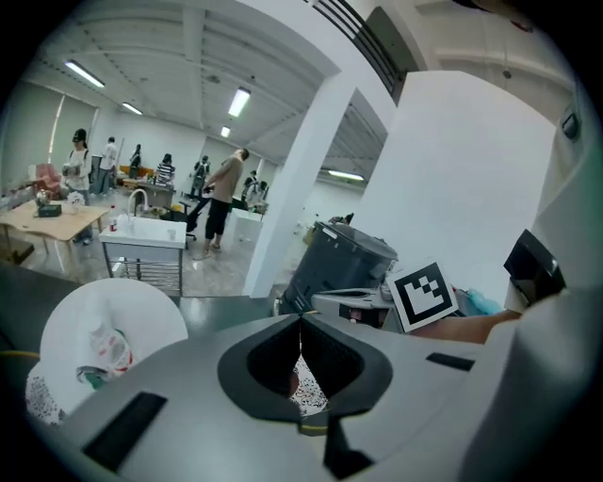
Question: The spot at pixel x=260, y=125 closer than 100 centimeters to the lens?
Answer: No.

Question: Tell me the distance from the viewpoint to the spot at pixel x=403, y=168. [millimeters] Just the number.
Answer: 1234

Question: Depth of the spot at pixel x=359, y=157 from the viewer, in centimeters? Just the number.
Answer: 285.2

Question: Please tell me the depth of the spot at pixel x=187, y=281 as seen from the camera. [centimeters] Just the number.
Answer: 151.4

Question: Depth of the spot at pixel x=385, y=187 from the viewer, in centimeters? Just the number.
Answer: 139.1

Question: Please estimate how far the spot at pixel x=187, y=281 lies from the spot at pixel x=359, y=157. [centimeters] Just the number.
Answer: 395.0

